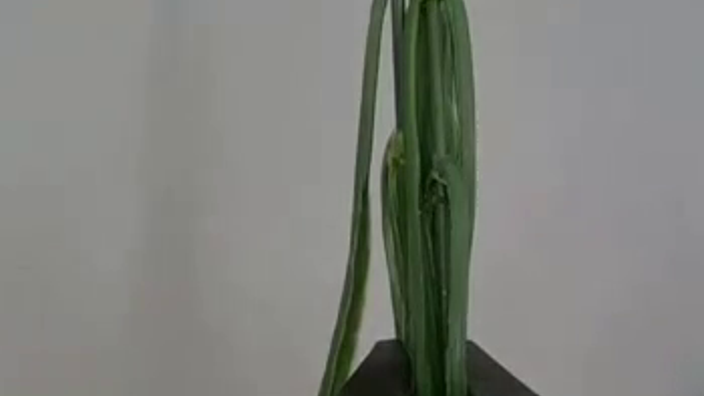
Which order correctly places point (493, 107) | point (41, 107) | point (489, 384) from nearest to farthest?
point (489, 384)
point (41, 107)
point (493, 107)

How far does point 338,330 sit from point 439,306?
5.86 inches

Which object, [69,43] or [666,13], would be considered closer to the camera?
[69,43]

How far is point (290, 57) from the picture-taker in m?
0.242

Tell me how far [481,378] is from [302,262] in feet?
0.523

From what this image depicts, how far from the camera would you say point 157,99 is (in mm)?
230

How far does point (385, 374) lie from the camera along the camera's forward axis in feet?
0.280

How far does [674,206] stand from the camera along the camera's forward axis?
11.14 inches

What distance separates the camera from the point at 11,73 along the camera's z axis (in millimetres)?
218

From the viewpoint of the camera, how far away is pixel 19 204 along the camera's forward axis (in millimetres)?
217

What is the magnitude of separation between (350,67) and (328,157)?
0.114 ft

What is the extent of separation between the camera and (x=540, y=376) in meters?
0.264

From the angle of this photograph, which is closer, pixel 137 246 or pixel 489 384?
pixel 489 384

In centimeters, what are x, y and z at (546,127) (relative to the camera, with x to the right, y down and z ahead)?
(7.9, -2.8, 26.8)

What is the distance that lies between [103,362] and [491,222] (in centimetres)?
15.5

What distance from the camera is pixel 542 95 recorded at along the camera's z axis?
10.55 inches

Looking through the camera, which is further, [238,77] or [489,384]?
[238,77]

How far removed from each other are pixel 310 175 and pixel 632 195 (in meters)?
0.140

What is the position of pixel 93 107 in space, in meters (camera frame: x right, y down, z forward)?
(-0.087, -0.030, 0.224)

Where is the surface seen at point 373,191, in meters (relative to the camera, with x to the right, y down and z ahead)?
(0.008, -0.002, 0.248)

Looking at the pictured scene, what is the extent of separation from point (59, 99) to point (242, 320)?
0.097 metres

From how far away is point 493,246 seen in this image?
0.854ft

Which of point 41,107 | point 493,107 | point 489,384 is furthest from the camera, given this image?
point 493,107
